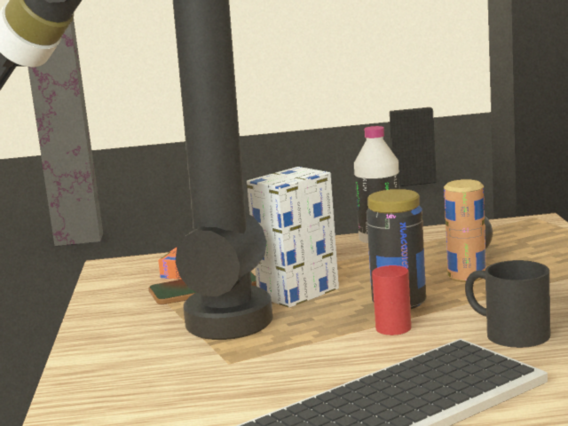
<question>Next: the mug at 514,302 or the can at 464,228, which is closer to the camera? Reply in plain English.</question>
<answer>Looking at the mug at 514,302 and the can at 464,228, what sits nearer the lens is the mug.</answer>
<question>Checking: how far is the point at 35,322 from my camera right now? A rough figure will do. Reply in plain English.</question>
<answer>The point at 35,322 lies at roughly 11 feet from the camera.</answer>
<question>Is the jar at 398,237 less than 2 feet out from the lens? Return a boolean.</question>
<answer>false</answer>
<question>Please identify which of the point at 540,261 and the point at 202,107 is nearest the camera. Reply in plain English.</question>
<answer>Of the point at 540,261 and the point at 202,107, the camera is closer to the point at 202,107.</answer>
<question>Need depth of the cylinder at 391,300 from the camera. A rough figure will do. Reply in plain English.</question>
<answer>The estimated depth of the cylinder at 391,300 from the camera is 4 feet.</answer>
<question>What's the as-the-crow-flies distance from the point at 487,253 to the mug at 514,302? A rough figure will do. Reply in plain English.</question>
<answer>The distance from the point at 487,253 to the mug at 514,302 is 1 foot.</answer>
